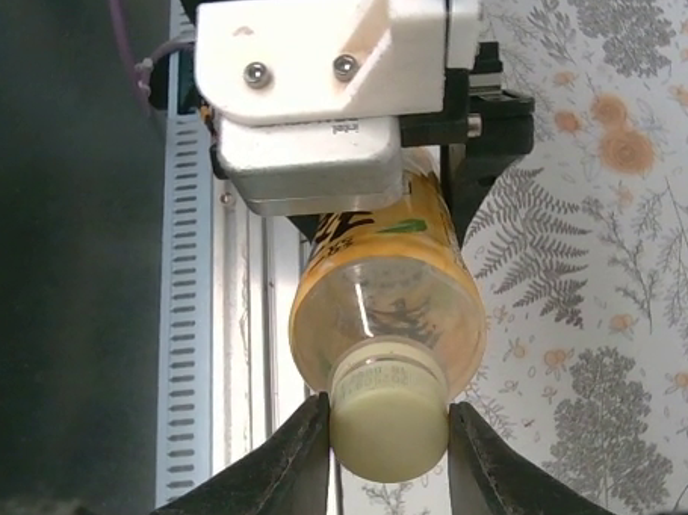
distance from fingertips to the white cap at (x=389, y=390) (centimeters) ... 1.6
